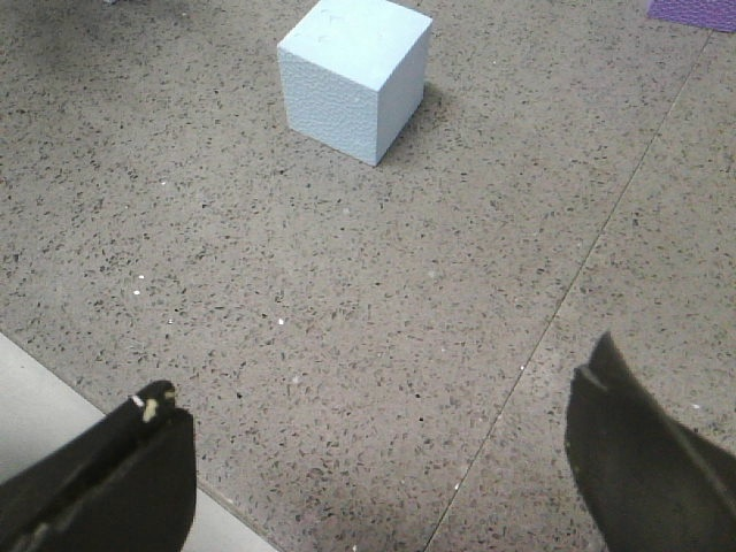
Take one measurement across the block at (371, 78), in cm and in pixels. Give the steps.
Physical size ≈ 8.5 cm
Edge pixels: (283, 39), (420, 100)
Size in pixels = √((420 - 283)² + (100 - 39)²) = 150 px
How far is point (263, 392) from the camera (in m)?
0.253
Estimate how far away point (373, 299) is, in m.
0.276
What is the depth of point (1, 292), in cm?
27.7
